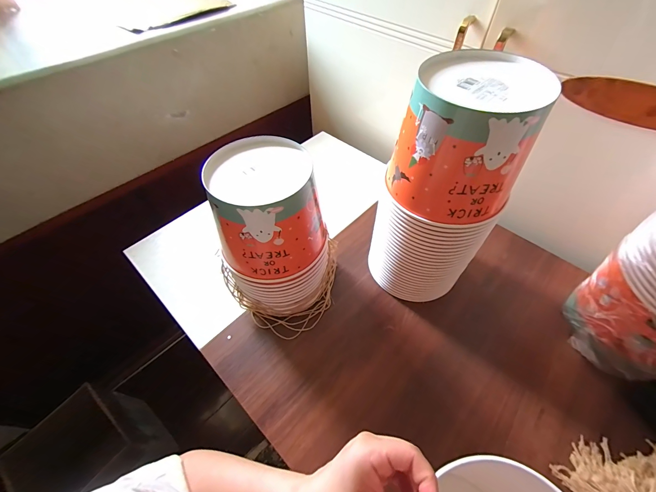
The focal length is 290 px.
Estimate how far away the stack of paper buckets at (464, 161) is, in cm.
40.4
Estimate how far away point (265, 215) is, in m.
0.356
